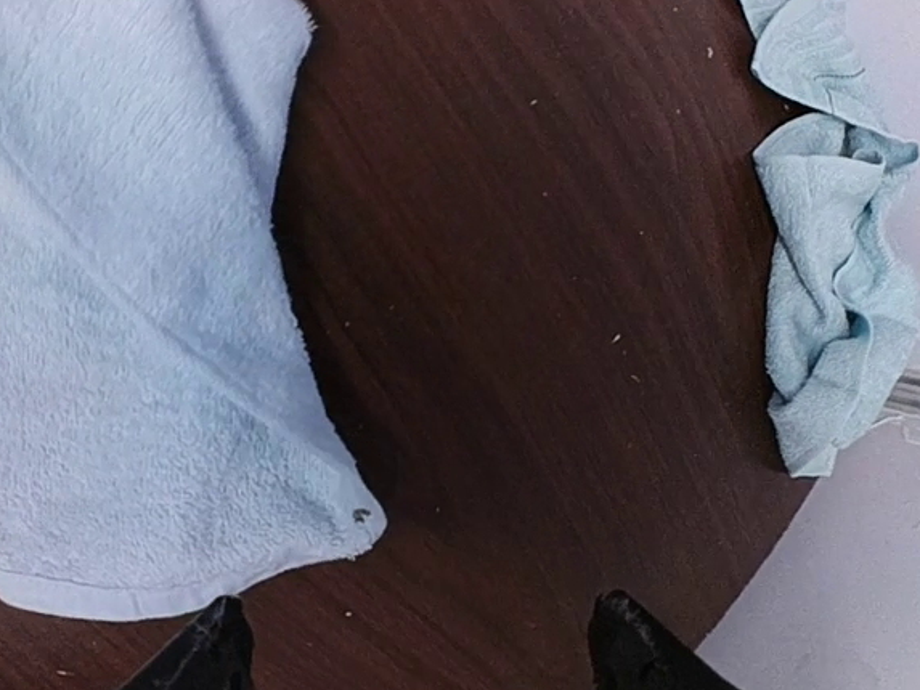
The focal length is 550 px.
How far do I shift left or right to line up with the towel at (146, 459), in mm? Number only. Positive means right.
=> -79
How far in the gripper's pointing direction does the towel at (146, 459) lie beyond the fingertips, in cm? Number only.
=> 5.2
